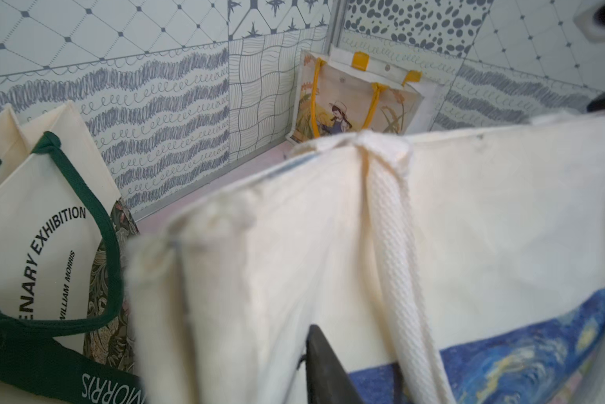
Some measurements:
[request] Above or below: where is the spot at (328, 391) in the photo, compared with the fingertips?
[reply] Below.
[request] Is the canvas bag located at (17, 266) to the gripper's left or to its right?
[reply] Left.
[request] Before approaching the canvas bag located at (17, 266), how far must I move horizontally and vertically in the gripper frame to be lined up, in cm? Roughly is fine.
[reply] 20 centimetres to the left; 6 centimetres down.
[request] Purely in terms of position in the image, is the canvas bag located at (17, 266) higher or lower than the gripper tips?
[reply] Higher.
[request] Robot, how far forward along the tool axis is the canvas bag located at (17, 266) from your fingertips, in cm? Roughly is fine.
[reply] 10 centimetres.
